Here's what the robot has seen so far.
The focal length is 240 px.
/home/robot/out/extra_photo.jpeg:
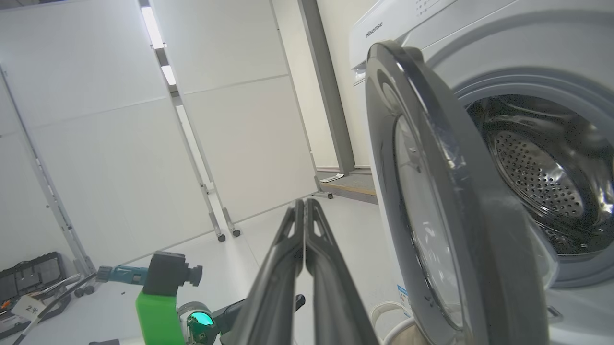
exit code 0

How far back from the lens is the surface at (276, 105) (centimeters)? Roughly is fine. About 211 cm
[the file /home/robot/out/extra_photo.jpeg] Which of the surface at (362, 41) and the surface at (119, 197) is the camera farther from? The surface at (119, 197)
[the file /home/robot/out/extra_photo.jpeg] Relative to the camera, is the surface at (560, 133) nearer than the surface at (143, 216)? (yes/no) Yes
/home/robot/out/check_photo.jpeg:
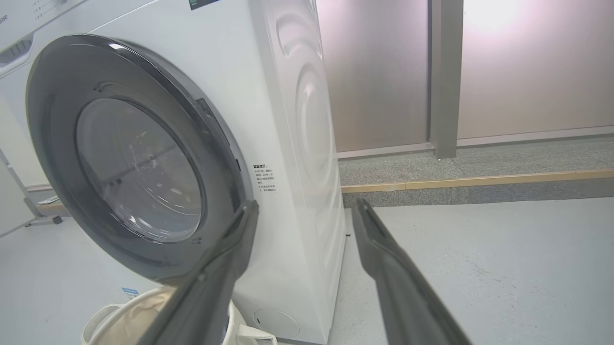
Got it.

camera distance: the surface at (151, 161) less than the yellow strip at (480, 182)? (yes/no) Yes
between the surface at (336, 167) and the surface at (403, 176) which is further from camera The surface at (403, 176)
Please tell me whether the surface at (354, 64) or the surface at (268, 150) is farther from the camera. The surface at (354, 64)
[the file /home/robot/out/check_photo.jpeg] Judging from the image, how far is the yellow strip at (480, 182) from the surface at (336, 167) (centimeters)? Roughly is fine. About 60 cm
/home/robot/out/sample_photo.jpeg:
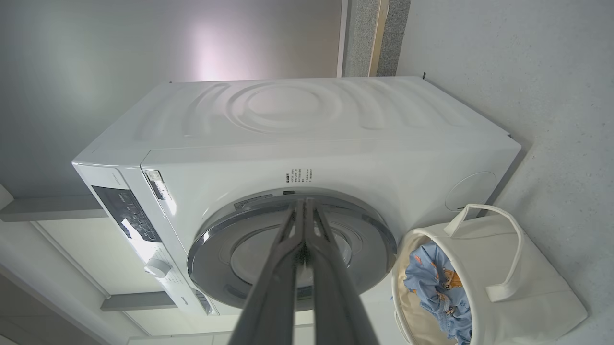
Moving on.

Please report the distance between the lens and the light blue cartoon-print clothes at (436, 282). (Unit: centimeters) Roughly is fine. About 44 cm
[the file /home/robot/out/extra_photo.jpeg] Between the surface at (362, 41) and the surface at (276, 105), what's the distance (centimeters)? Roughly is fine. About 164 cm
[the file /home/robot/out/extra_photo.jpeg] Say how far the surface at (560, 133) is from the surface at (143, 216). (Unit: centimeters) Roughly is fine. About 217 cm
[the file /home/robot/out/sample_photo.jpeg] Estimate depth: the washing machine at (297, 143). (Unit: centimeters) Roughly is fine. About 43 cm
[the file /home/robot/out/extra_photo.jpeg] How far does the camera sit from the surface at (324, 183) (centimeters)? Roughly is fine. About 230 cm
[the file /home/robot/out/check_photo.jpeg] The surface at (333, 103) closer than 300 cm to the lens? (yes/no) Yes
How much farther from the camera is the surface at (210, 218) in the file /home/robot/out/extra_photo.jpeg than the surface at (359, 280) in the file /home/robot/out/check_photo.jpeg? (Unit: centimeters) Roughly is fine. 115 cm
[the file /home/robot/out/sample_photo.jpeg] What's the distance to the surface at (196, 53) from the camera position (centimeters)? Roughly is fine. About 108 cm
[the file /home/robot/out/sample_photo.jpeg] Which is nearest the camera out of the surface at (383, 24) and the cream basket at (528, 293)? The cream basket at (528, 293)
